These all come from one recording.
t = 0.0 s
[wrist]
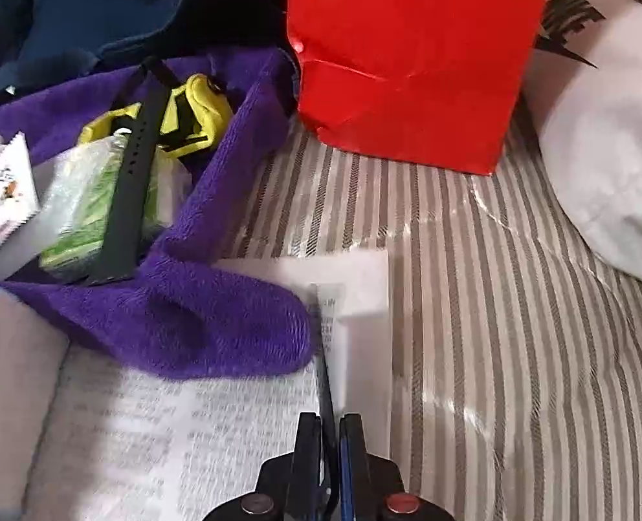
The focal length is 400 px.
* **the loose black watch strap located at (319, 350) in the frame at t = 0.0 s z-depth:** 14.5 cm
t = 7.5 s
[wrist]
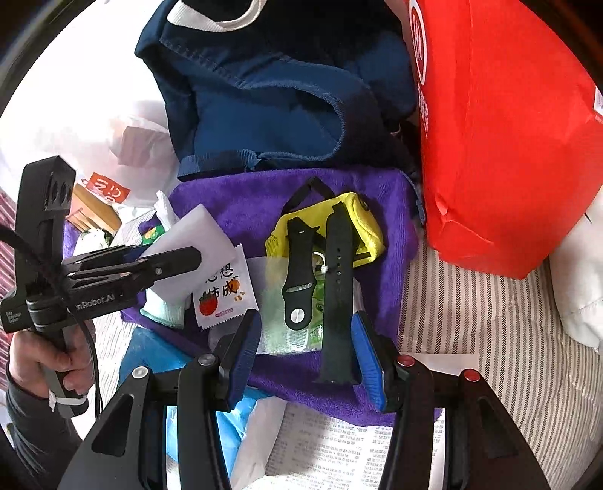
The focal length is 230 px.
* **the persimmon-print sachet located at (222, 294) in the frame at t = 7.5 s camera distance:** 19.1 cm
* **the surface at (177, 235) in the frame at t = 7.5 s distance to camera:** 16.5 cm
